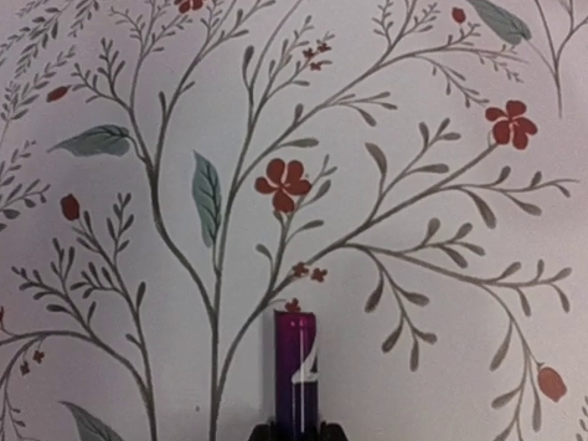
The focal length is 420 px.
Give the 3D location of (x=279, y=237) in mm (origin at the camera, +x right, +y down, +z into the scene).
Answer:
(-4, 5, 114)

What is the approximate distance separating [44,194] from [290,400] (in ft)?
0.335

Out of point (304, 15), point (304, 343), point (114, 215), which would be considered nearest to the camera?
point (304, 343)

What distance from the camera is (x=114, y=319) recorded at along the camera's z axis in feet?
0.359

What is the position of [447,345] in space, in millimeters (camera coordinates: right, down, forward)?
(40, 32, 101)

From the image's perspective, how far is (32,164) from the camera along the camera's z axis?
12.9 centimetres

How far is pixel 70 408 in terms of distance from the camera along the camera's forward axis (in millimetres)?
101

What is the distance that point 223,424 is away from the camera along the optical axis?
0.099 metres

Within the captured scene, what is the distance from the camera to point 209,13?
14.6 centimetres

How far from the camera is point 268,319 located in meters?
0.107

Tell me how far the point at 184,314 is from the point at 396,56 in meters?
0.105

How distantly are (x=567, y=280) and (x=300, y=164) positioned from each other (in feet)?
0.280

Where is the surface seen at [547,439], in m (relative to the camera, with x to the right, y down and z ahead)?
(0.069, 0.059, 0.090)

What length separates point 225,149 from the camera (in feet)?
0.409

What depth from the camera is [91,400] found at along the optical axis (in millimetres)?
102

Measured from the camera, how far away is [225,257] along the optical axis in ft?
0.372

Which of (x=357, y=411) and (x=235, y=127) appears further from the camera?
(x=235, y=127)

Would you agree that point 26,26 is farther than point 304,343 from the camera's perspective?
Yes

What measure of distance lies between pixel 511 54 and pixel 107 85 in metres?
0.146

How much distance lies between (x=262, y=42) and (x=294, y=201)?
0.200 feet

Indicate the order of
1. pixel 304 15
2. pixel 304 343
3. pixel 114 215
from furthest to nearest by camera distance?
pixel 304 15 > pixel 114 215 > pixel 304 343

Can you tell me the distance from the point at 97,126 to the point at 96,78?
0.073ft
